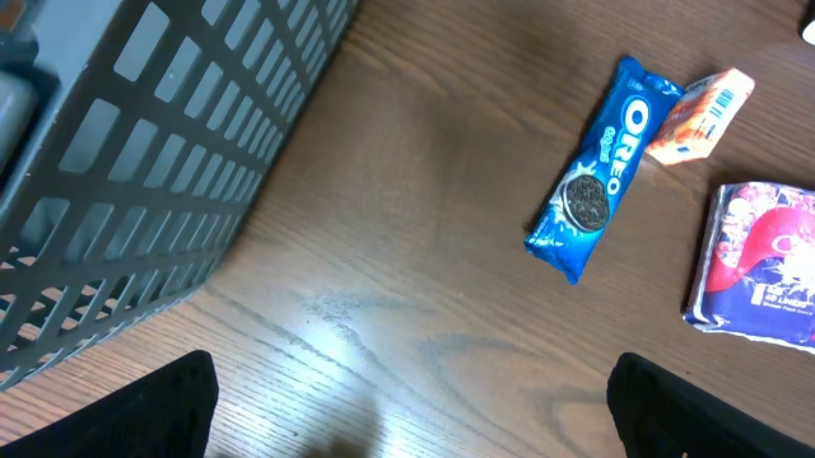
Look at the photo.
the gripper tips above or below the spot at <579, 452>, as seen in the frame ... above
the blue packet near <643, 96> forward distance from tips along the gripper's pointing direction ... 29.5cm
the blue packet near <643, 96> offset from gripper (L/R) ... right: 19.9cm
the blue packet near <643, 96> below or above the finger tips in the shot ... above
